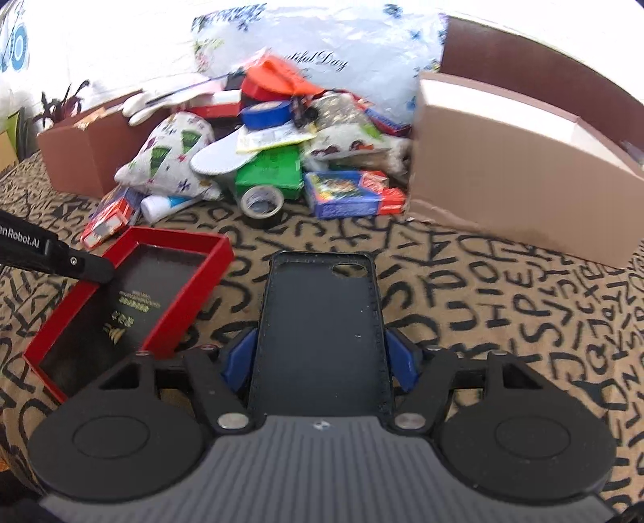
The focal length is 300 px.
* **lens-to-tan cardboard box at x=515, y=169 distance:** 0.213 m.
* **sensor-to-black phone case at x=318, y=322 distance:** 0.143 m.
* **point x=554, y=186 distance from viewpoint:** 0.208 m.
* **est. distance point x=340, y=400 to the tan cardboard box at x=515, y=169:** 0.234 m.
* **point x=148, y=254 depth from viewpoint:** 0.200 m.
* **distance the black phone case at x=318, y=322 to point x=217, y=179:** 0.205 m.
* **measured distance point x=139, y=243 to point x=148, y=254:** 0.023 m.
